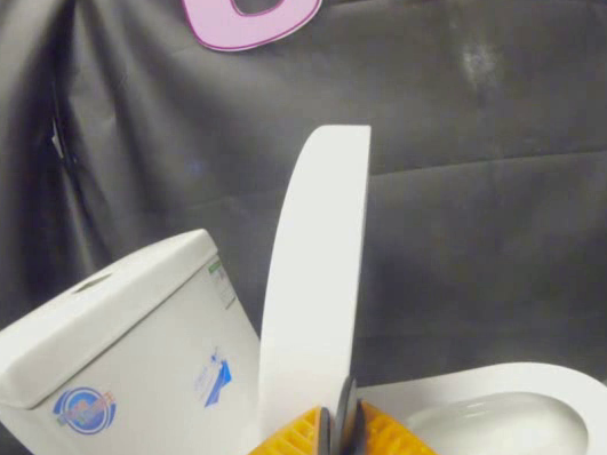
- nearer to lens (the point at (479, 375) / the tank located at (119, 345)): The tank located at (119, 345)
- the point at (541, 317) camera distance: 63.6 cm
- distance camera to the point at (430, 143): 61.7 cm
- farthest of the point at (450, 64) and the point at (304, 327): The point at (450, 64)
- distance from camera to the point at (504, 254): 62.8 cm
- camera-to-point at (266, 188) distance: 69.6 cm
